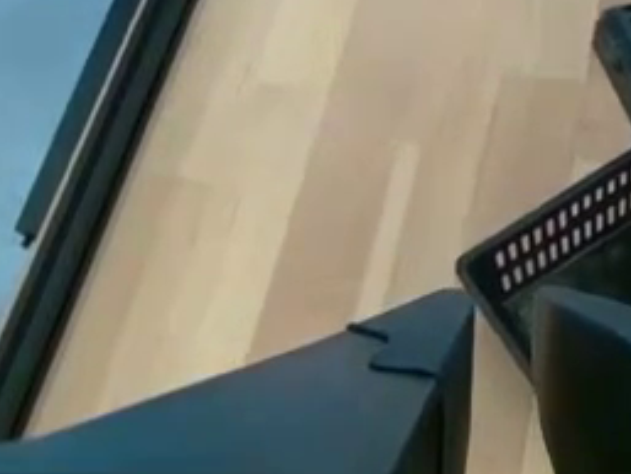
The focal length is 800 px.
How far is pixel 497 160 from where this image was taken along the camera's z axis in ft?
1.393

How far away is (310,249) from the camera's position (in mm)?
429

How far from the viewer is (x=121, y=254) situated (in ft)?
1.483

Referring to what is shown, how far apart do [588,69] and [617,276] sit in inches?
5.09

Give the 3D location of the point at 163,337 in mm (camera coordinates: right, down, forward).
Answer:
(-76, 51, 427)

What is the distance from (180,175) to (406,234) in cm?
13.6

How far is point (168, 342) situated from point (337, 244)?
100mm

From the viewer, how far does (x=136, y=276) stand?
1.461 ft

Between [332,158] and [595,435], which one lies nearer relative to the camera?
[595,435]

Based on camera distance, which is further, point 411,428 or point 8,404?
point 8,404

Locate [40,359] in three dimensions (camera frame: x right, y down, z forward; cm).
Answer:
(-13.4, 6.0, 42.0)

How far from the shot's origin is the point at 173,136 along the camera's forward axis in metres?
0.476

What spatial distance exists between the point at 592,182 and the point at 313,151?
0.536 feet

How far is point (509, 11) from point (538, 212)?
0.161m

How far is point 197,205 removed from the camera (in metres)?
0.455

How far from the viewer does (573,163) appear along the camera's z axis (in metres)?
0.415

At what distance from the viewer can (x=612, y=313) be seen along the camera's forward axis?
0.286 feet

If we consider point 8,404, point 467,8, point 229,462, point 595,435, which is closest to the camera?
point 229,462

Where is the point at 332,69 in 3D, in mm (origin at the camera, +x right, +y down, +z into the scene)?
(11, -99, 471)

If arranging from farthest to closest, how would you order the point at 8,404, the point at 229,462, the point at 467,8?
the point at 467,8, the point at 8,404, the point at 229,462

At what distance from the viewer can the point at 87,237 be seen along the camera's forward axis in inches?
17.80

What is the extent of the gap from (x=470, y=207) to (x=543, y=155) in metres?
0.050
